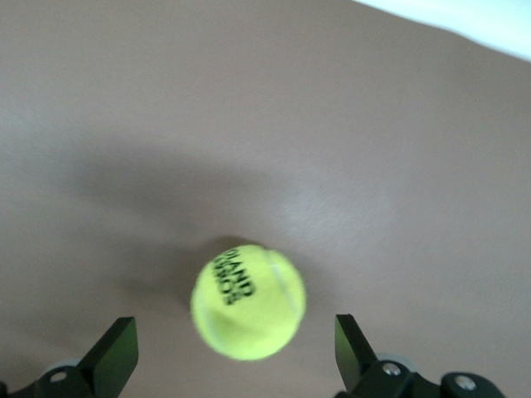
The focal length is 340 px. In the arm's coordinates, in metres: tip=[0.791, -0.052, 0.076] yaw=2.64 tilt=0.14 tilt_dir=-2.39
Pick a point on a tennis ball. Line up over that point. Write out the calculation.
Tennis ball: at (248, 298)
Going straight down, the gripper lands at: (237, 314)
Error right in the image: about 0.007 m
Error up in the image: about 0.008 m
Image right, in the arm's axes = (cos(yaw), sin(yaw)) = (cos(2.64), sin(2.64)) = (-0.877, 0.481)
Image up, in the arm's axes = (-sin(yaw), cos(yaw)) = (-0.481, -0.877)
Move = error right * image right + error up * image up = 0.007 * (-0.877, 0.481) + 0.008 * (-0.481, -0.877) = (-0.010, -0.004) m
New position = tip + move = (0.791, -0.052) + (-0.010, -0.004) = (0.781, -0.056) m
Length of the move = sqrt((-0.010)^2 + (-0.004)^2) = 0.011 m
Lined up before moving (within 0.02 m)? 0.011 < 0.02, so yes
